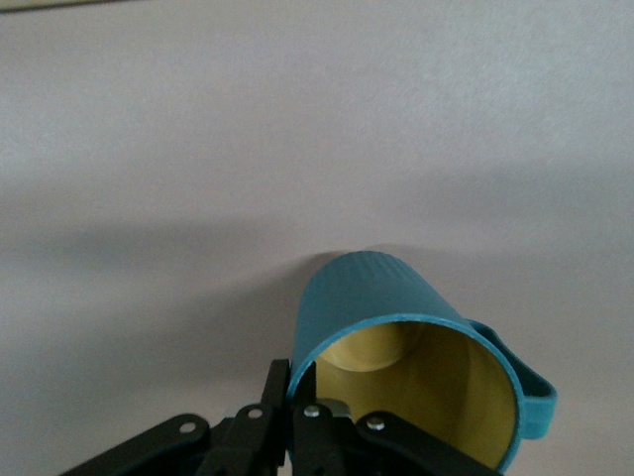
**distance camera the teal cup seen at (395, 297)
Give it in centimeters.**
Roughly 14.3 centimeters.

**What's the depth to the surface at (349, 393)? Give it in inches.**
I'd estimate 8.0 inches.

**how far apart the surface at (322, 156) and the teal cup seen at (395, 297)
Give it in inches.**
Around 4.5 inches, point to point.

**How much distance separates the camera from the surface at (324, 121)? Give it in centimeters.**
Depth: 22.4 centimeters.

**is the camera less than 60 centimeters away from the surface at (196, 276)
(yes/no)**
Yes

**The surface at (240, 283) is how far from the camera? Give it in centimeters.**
Looks like 24.1 centimeters.

